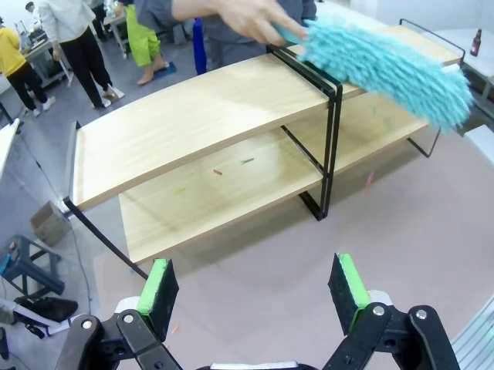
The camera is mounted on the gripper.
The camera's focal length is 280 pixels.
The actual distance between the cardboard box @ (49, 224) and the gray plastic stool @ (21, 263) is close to forty-two centimetres.
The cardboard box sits one hundred thirty-eight centimetres from the camera.
